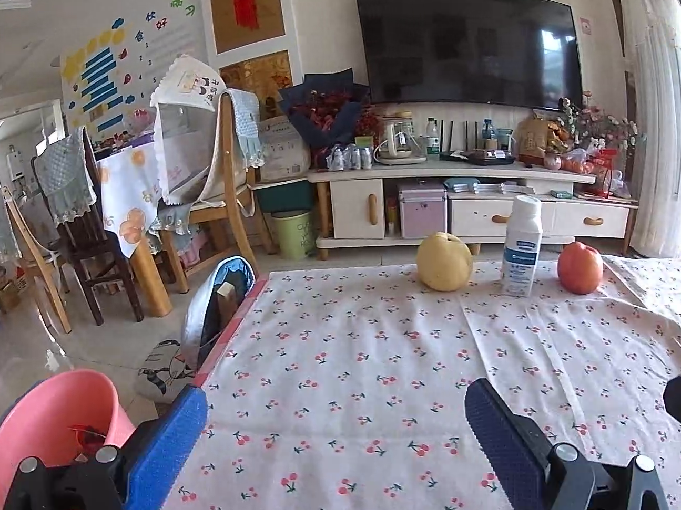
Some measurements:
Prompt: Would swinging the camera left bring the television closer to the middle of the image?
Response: No.

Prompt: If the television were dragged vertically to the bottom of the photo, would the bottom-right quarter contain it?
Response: Yes.

